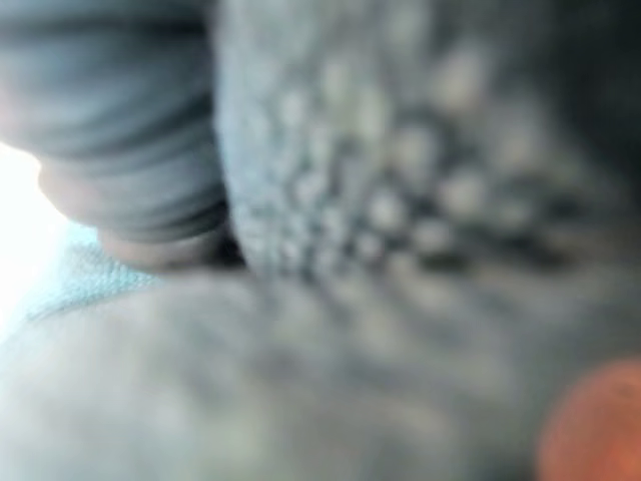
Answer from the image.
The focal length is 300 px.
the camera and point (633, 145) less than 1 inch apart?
no
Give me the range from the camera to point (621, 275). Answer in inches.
2.7 inches
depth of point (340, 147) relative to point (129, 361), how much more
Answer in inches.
1.2 inches
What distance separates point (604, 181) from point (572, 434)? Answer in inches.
2.1 inches
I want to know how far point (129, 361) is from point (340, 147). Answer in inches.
2.7 inches
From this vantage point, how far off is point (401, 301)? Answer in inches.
3.2 inches
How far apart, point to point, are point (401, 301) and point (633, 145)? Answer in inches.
2.3 inches
